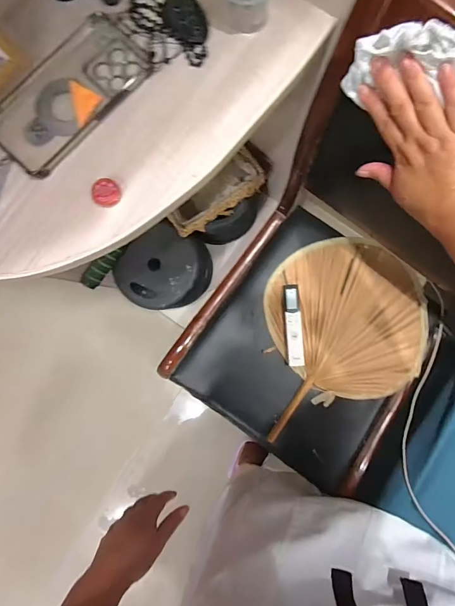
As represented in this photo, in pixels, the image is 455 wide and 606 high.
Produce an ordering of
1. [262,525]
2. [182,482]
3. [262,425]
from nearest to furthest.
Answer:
[262,525]
[262,425]
[182,482]

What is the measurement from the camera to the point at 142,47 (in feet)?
1.185

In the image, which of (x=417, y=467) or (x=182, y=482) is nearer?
(x=417, y=467)

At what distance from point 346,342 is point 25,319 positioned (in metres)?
1.302

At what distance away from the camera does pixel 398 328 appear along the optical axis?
0.660 m

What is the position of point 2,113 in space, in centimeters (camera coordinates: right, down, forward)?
(-21.5, -18.8, 36.8)

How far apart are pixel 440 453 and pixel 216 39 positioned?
72.2 cm

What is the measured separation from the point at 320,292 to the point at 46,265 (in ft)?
1.540

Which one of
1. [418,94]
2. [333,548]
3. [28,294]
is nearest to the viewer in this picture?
[418,94]

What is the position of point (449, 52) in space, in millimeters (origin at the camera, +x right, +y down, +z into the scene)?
(185, -209, 262)

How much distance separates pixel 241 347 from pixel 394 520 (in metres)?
0.403

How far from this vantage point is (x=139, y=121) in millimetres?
362

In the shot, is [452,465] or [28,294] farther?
[28,294]

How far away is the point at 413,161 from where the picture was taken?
0.316 metres

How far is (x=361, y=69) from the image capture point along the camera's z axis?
305mm

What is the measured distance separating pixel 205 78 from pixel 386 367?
1.892 ft

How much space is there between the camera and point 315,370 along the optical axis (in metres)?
0.675

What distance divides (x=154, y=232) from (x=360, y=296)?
0.488 metres

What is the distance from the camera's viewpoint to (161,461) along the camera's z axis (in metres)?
1.206

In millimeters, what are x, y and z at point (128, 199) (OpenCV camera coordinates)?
(-94, -104, 360)

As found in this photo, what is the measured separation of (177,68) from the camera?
1.173 ft

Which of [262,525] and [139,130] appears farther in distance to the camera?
[262,525]

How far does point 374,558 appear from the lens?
587 mm
